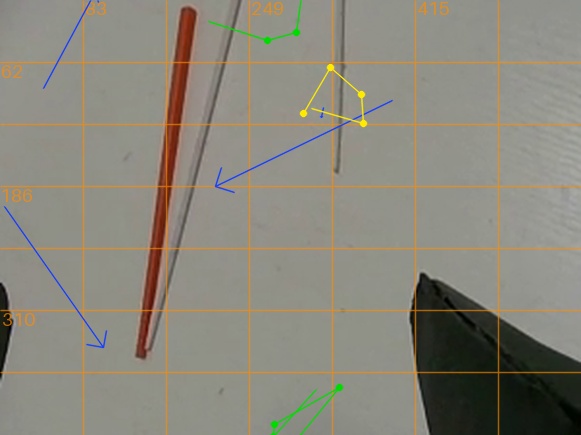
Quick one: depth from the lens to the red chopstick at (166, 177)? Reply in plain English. The red chopstick at (166, 177) is at a depth of 15.4 inches.
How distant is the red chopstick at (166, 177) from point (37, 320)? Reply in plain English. Between point (37, 320) and the red chopstick at (166, 177), the distance is 4.8 inches.
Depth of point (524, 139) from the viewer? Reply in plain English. Point (524, 139) appears at a camera distance of 11.5 inches.
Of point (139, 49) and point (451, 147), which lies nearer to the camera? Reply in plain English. Comparing point (139, 49) and point (451, 147), the smaller distance from the camera belongs to point (451, 147).
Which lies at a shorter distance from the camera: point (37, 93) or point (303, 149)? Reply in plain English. For point (37, 93) versus point (303, 149), closer to the camera is point (303, 149).
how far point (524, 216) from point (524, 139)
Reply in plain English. The distance separating point (524, 216) and point (524, 139) is roughly 1.2 inches.
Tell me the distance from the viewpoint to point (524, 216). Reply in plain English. The distance from the camera to point (524, 216) is 11.3 inches.
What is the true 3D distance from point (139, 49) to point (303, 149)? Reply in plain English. As the crow flies, point (139, 49) to point (303, 149) is 5.4 inches.
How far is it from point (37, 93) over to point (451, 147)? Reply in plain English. The vector from point (37, 93) to point (451, 147) has a length of 11.3 inches.
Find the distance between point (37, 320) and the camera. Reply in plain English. The distance between the lens and point (37, 320) is 16.9 inches.
